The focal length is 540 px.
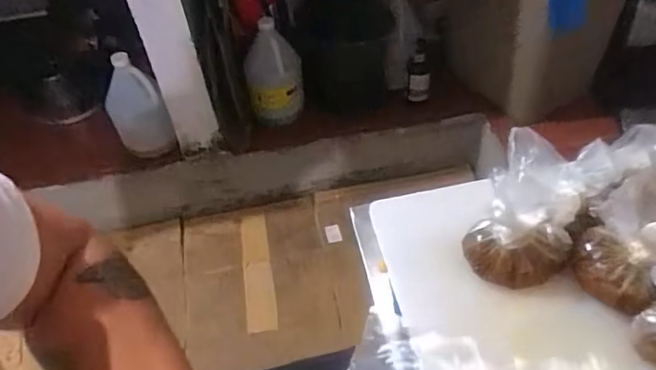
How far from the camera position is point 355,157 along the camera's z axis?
1564 millimetres

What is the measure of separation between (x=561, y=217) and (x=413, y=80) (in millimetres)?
1151

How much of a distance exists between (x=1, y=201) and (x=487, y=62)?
1.36 m

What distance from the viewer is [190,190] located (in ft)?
5.13

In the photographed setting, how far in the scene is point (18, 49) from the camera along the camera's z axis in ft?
3.75

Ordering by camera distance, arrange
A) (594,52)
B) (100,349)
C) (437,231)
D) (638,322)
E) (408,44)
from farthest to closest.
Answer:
(594,52) → (408,44) → (437,231) → (638,322) → (100,349)

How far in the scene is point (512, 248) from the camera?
1.525ft

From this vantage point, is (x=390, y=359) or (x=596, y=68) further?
(x=596, y=68)

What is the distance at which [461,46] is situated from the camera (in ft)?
4.77

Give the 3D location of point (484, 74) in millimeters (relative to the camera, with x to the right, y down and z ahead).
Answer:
(443, -314, 1531)

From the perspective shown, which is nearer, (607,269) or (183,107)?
(607,269)

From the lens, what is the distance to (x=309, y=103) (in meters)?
1.65

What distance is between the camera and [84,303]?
36.6 cm

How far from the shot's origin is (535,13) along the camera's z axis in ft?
4.45

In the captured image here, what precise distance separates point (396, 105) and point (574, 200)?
1213 millimetres

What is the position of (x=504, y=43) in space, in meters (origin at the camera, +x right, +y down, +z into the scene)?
(0.463, -0.370, 1.415)

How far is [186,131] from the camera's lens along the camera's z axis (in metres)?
1.54

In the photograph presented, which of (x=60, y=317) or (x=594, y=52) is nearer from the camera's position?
(x=60, y=317)

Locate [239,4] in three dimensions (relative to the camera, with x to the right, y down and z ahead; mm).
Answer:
(-204, -419, 1264)

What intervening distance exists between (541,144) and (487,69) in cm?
106.3

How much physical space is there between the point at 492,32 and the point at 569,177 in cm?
97.9

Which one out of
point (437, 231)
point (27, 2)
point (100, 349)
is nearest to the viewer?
point (100, 349)

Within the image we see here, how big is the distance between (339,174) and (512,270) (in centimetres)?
110.5
